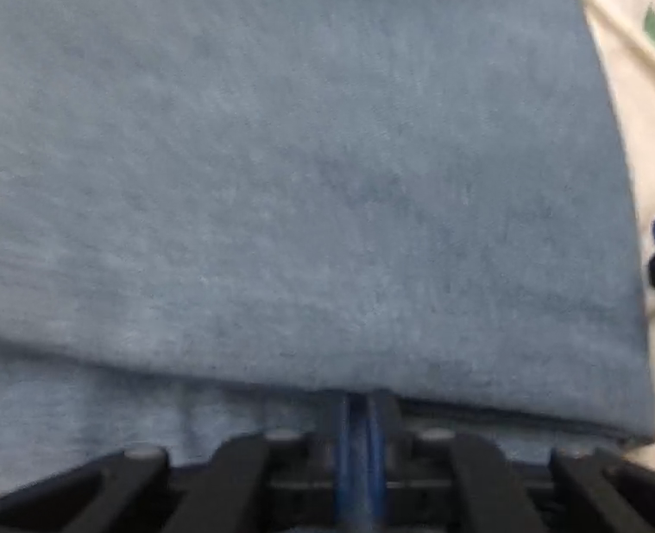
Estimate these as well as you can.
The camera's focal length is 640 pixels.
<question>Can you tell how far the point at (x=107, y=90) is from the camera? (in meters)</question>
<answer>0.154 meters</answer>
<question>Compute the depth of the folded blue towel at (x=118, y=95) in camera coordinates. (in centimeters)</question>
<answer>15.5 centimeters</answer>
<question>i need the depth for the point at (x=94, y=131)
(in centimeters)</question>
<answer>15.0 centimeters</answer>
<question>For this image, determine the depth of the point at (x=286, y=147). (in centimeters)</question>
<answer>16.9 centimeters</answer>
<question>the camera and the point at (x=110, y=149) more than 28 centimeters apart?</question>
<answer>nope</answer>
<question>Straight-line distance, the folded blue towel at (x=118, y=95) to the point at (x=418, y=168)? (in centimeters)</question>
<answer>8.6 centimeters</answer>
